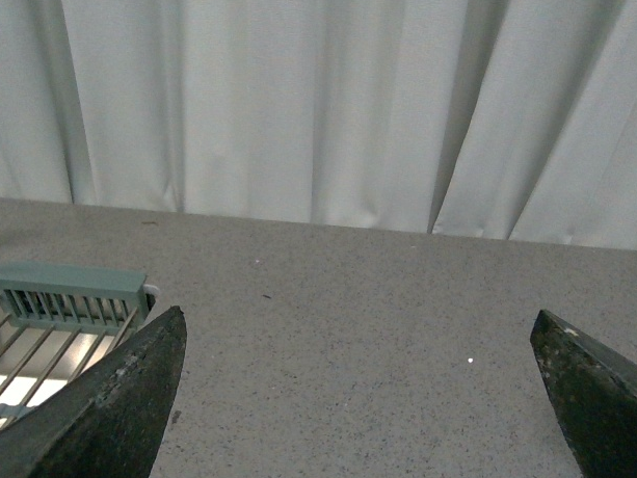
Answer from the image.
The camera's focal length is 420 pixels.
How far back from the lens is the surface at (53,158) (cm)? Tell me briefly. From where the picture was taken, the surface at (53,158) is about 62.9 cm away.
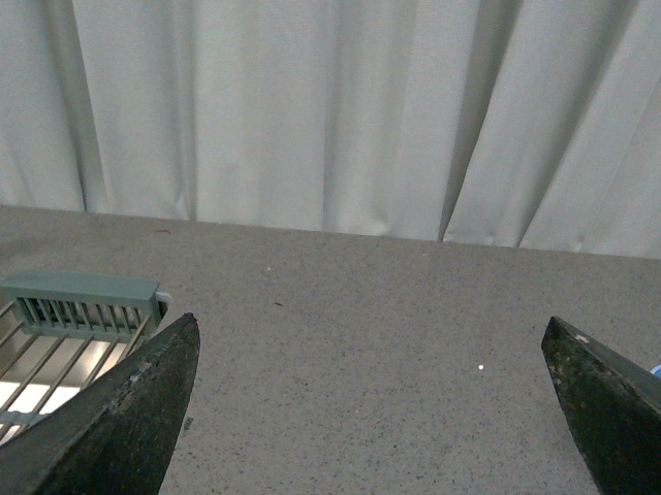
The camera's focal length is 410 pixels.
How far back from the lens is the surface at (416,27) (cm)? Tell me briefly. From where the picture was taken, the surface at (416,27) is about 48.1 cm away.
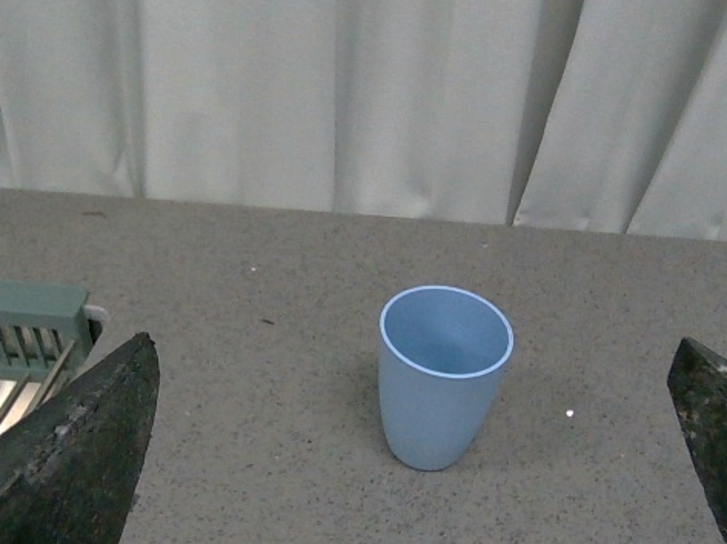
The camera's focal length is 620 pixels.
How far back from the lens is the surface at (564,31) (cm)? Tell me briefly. From where the picture was taken, the surface at (564,31) is about 54.2 cm away.
